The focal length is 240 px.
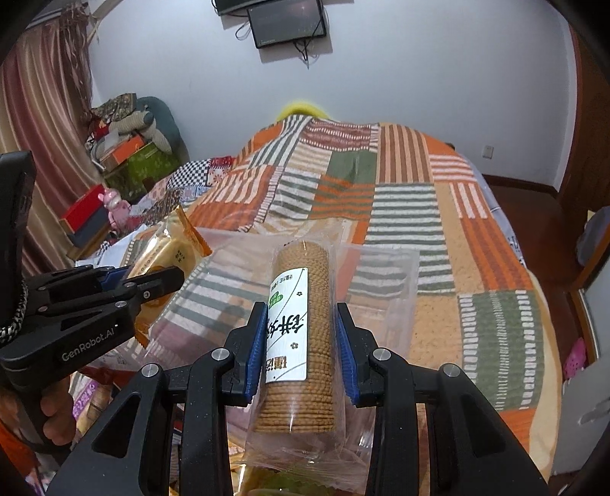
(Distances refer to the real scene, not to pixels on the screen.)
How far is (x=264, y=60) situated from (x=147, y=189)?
0.99 m

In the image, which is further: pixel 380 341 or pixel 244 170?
pixel 244 170

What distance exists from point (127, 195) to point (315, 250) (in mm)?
1681

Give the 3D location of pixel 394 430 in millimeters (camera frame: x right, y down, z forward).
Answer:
(25, 47, 45)

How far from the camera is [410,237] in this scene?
32.0cm

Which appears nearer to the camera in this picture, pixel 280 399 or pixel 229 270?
pixel 280 399

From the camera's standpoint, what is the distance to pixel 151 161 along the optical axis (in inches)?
49.89

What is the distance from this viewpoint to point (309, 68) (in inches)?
40.54

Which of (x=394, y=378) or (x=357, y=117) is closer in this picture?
(x=394, y=378)

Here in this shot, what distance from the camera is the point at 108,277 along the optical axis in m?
0.13

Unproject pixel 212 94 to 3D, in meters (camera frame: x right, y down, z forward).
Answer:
(-0.553, -1.026, 1.201)

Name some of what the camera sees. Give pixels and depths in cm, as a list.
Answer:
- round cracker sleeve (301,328): 9.6 cm
- tray (385,290): 23.6 cm

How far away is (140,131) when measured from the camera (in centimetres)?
119.0

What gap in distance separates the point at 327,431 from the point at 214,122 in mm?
1696

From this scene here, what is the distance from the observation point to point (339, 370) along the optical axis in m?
0.10

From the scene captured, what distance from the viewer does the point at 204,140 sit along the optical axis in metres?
1.46

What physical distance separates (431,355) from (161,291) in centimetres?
20.8

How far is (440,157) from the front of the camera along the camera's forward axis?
0.43m
